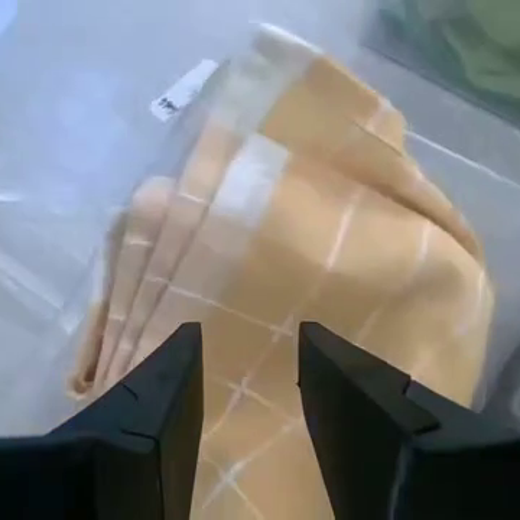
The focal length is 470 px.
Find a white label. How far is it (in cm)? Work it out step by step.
Pixel: (181, 93)
Endpoints: (154, 116), (216, 64)
Span in pixels = √((216 - 154)² + (116 - 64)²) = 81 px
Actual span ≈ 6.2 cm
Depth = focal length · actual span / span in pixels = 470 · 6.2 / 81 = 36.0 cm
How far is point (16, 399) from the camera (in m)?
0.342
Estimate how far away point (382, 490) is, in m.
0.066
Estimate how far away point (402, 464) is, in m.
0.060
